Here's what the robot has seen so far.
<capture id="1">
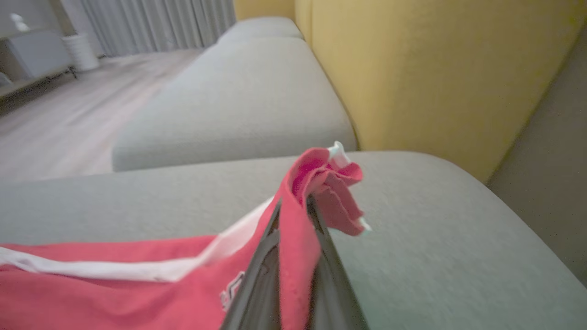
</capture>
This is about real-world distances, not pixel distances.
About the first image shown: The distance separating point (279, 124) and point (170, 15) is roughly 134 inches.
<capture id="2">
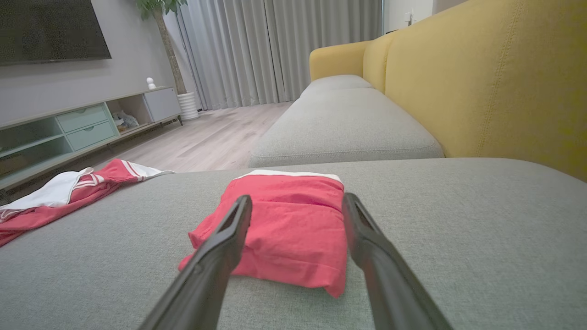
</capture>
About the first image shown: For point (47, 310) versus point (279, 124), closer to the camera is point (47, 310).
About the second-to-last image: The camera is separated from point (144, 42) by 115 inches.
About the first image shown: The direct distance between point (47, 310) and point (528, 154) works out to 28 inches.
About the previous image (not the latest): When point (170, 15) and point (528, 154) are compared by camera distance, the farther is point (170, 15).
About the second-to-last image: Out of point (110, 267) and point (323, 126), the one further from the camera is point (323, 126).
